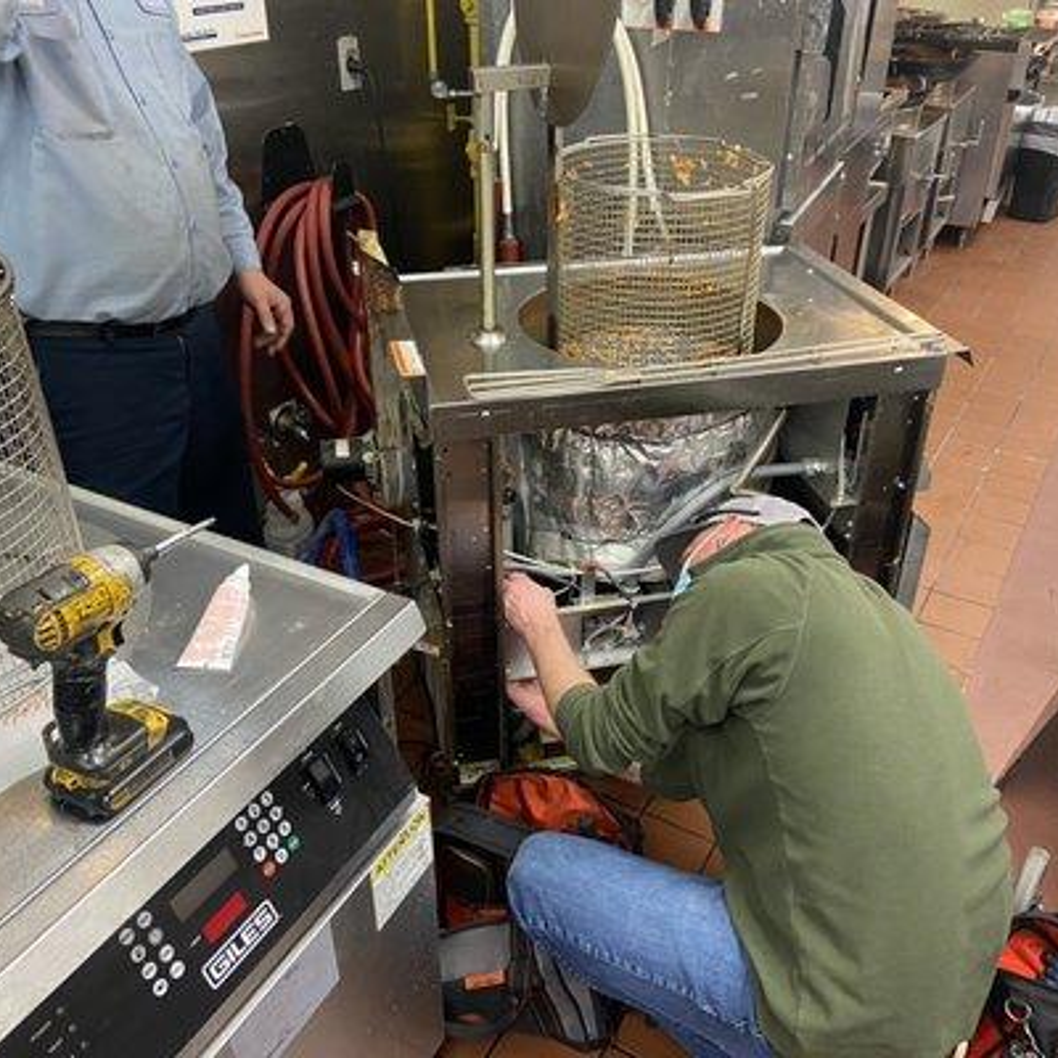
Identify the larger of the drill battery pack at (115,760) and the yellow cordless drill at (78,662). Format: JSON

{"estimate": "yellow cordless drill"}

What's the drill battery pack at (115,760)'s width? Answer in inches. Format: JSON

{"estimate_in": 3.0}

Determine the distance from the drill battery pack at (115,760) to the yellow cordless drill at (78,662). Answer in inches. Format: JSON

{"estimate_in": 3.6}

